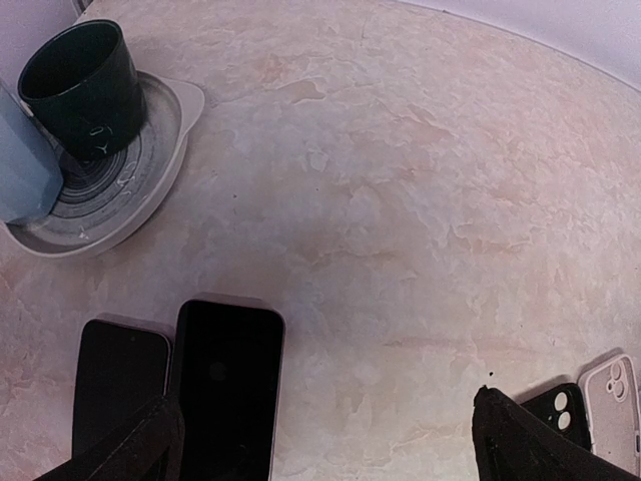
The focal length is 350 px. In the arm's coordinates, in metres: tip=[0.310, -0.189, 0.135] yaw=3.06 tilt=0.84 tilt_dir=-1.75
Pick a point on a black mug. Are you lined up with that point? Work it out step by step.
Black mug: pixel (78, 84)
Spot straight below the gripper: (304, 394)
Offset right in the picture ≈ -0.150 m
Offset up in the picture ≈ 0.171 m
Picture right, in the arm's axes = (cos(yaw), sin(yaw)) = (cos(3.06), sin(3.06)) = (-0.997, 0.082)
Picture up, in the arm's axes = (-sin(yaw), cos(yaw)) = (-0.082, -0.997)
Move = offset right × picture right + offset up × picture up = -0.150 × (-0.997, 0.082) + 0.171 × (-0.082, -0.997) = (0.136, -0.183) m
New position = tip + move = (0.310, -0.189) + (0.136, -0.183) = (0.446, -0.372) m
Length of the move = √(0.136² + (-0.183)²) = 0.228 m
Lined up (within 0.02 m)? 0.228 ≥ 0.02, so no
